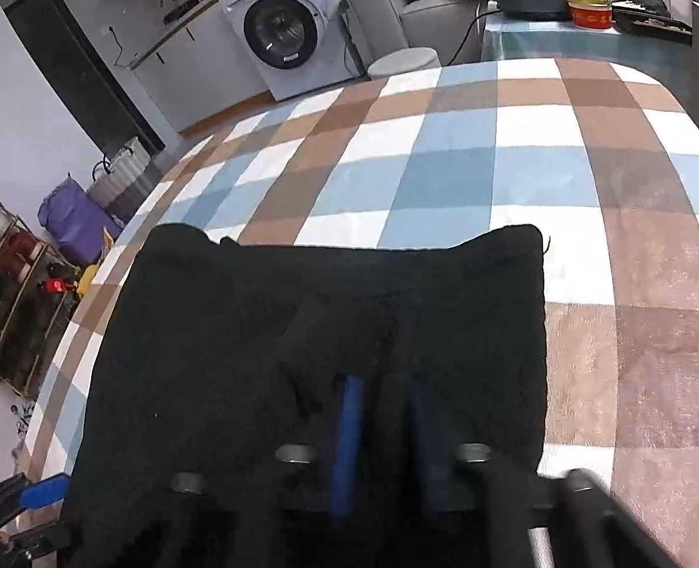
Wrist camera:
Which is the more distant of pixel (391,204) and pixel (125,151)?
A. pixel (125,151) B. pixel (391,204)
-> A. pixel (125,151)
Which is the more distant of pixel (82,351) and pixel (338,202)?
A. pixel (338,202) B. pixel (82,351)
-> B. pixel (82,351)
Which is the more distant of pixel (533,379) and pixel (211,185)?
A. pixel (211,185) B. pixel (533,379)
-> A. pixel (211,185)
How far does pixel (137,79) lie from the point of view of this shot?
A. 2.53 meters B. 9.06 meters C. 4.79 meters
-> A. 2.53 meters
Distance of pixel (125,151) relative to pixel (533,379)?
A. 1.91 meters B. 0.93 meters
-> A. 1.91 meters
How much is the distance from pixel (211,185) to pixel (391,204)?
A. 0.27 meters B. 0.13 meters C. 0.56 meters D. 1.16 meters
-> A. 0.27 meters
Please determine how far apart pixel (338,202) and pixel (137,79) are.
A. 1.42 meters B. 2.27 meters C. 3.64 meters
-> C. 3.64 meters
